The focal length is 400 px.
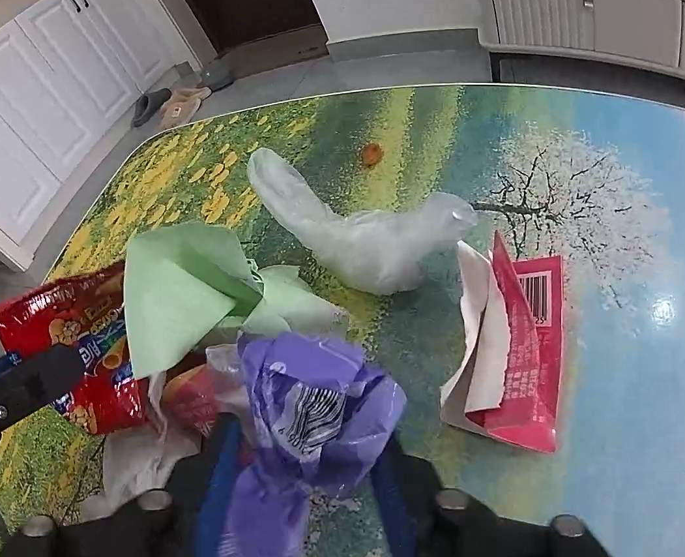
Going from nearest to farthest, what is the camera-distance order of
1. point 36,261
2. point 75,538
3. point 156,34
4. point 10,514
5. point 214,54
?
point 75,538, point 10,514, point 36,261, point 156,34, point 214,54

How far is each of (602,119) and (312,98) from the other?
0.718 ft

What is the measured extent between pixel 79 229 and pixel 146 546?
14.05 inches

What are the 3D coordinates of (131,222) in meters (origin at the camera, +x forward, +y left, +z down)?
(0.288, 0.166, -0.049)

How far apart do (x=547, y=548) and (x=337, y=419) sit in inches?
2.51

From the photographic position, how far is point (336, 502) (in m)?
0.127

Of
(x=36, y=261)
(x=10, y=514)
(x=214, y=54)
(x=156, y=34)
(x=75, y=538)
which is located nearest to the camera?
(x=75, y=538)

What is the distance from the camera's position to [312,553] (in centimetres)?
11.7

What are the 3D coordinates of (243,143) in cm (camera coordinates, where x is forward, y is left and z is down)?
(29.5, 7.5, -10.7)

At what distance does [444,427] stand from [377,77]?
4.575 feet

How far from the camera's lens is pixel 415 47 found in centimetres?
132.8

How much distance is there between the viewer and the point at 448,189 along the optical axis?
0.659 feet

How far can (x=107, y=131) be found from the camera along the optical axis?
1.712 m

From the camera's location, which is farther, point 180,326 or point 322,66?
point 322,66

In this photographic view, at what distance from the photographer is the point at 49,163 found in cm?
141.5

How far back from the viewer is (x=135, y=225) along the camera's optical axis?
28.1 cm

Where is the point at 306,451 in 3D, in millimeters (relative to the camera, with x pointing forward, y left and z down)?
(101, 9, 46)

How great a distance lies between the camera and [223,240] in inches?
4.83

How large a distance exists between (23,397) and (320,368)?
105 mm

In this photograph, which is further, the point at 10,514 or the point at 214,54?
the point at 214,54

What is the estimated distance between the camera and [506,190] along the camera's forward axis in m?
0.190

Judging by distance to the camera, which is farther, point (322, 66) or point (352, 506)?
point (322, 66)
